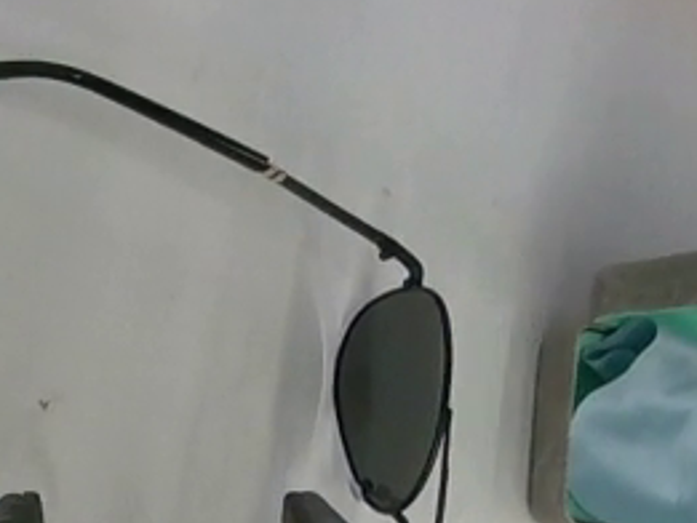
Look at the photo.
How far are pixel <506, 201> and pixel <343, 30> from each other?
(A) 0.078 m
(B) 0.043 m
A
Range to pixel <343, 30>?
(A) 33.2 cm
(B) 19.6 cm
A
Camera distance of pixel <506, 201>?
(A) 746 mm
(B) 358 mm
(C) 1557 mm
B
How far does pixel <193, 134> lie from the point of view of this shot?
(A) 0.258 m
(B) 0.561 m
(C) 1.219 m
A
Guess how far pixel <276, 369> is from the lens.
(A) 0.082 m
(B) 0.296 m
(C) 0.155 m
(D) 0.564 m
B
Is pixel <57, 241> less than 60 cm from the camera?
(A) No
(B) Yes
B
